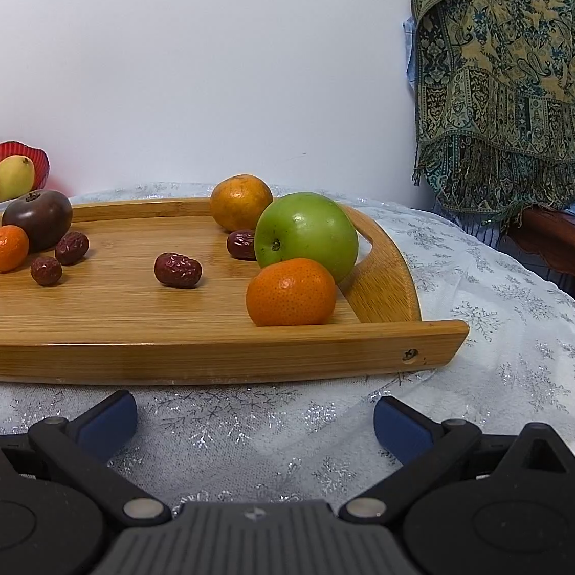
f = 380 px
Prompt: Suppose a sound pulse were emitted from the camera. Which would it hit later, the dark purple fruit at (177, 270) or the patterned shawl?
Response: the patterned shawl

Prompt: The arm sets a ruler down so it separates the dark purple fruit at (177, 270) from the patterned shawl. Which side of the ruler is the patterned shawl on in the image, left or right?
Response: right

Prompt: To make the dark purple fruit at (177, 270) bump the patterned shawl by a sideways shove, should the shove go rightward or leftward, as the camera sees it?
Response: rightward

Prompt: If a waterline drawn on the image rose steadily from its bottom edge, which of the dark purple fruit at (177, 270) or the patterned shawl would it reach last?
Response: the patterned shawl

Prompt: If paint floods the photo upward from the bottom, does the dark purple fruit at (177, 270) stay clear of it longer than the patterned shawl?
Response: no

